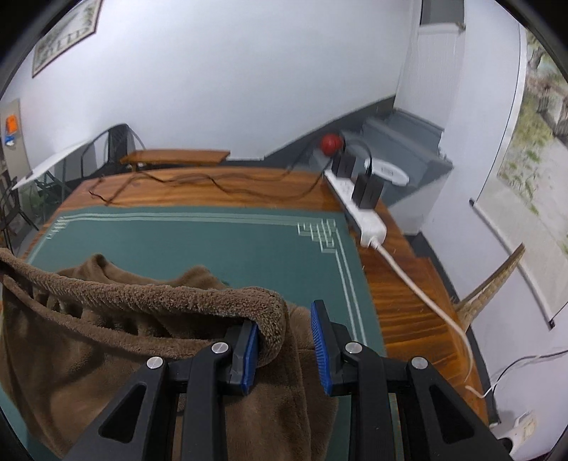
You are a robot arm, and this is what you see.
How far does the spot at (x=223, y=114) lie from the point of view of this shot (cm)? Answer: 147.7 cm
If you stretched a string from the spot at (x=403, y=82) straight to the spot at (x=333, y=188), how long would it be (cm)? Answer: 179.9 cm
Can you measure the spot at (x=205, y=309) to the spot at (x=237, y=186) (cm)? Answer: 42.6 cm
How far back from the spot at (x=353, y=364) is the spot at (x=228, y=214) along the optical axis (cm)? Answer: 33.5 cm
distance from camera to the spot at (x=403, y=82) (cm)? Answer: 129.0 cm
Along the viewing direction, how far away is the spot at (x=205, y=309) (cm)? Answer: 11.1 cm
